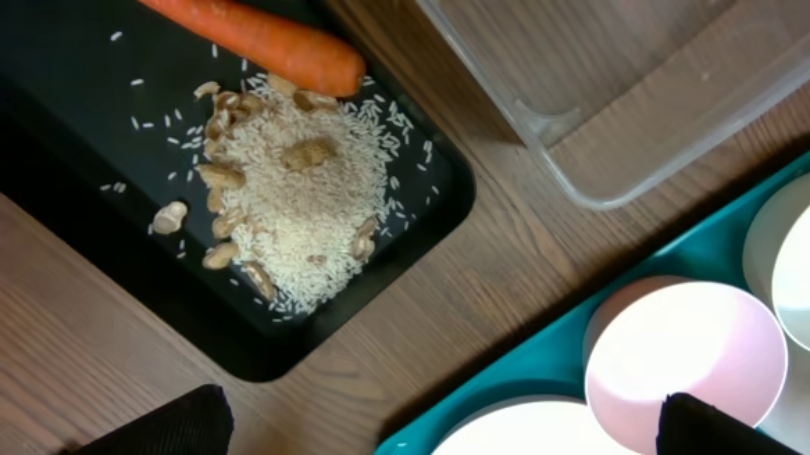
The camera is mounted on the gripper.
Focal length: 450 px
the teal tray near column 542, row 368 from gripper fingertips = 235 millimeters
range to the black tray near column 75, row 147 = 259 millimeters
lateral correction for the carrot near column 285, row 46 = Left by 79 millimeters
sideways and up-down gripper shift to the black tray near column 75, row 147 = Left by 215 millimeters and up by 12 millimeters
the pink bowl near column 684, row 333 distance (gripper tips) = 257 millimeters
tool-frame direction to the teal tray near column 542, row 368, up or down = Down
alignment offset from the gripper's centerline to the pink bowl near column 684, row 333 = Right by 158 millimeters and down by 107 millimeters
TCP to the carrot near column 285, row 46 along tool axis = 173 millimeters
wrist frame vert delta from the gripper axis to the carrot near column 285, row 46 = Up by 66 millimeters
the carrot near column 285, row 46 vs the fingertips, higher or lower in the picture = Higher
